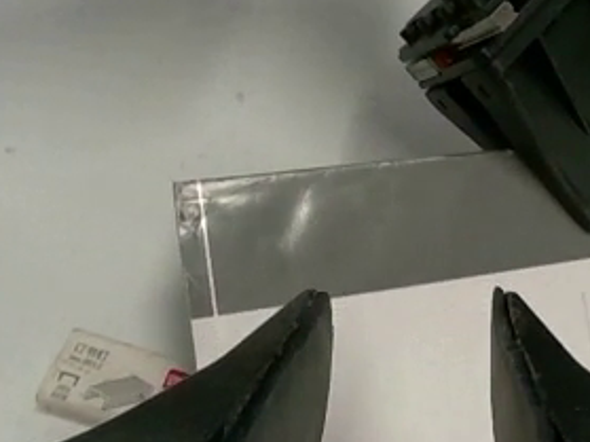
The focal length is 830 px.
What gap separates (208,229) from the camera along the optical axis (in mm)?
280

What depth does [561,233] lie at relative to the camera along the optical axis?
304mm

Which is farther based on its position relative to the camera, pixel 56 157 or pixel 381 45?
pixel 381 45

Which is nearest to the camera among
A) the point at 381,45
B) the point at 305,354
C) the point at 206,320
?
the point at 305,354

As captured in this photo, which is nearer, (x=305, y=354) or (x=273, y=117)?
(x=305, y=354)

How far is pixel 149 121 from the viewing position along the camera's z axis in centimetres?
40.7

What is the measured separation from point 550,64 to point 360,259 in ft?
0.311

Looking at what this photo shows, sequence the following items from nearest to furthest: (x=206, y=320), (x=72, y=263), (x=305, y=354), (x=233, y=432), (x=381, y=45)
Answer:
(x=233, y=432), (x=305, y=354), (x=206, y=320), (x=72, y=263), (x=381, y=45)

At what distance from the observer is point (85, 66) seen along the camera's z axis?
0.424m

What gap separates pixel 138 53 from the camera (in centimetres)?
42.9

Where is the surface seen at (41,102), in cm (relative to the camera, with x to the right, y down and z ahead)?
(-11.7, -5.5, 41.4)

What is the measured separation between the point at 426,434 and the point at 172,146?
0.591ft

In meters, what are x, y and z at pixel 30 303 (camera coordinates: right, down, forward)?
(-0.105, 0.034, 0.360)

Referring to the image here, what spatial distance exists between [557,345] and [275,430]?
1.57 inches

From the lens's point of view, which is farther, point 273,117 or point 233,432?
point 273,117

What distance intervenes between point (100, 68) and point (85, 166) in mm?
57

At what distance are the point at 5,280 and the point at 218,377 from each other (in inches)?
11.15

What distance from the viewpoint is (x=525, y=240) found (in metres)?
0.301

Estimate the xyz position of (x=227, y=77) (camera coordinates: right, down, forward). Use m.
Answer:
(-0.032, -0.071, 0.420)

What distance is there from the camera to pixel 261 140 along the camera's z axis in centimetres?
40.0

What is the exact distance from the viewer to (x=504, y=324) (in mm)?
124

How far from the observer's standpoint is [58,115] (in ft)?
1.342

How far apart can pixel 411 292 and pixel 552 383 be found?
19.5cm
